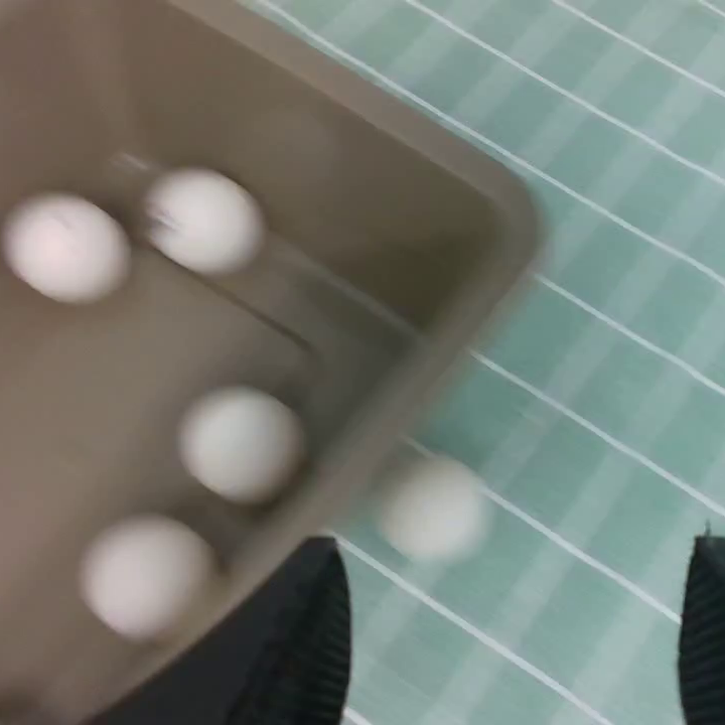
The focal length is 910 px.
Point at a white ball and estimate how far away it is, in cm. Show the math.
Position in the image: (66, 253)
Endpoints: (35, 289), (96, 206)
Size in the image = √((96 − 35)² + (289 − 206)²) = 103 px
Physical size ≈ 4.0 cm
Depth = focal length × physical size ÷ size in the image = 910 × 4.0 ÷ 103 = 35.3 cm
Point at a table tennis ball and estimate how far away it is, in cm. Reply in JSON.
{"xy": [147, 562], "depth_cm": 29.5}
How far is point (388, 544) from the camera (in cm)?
34.6
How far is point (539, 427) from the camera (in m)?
0.372
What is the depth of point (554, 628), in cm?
33.9
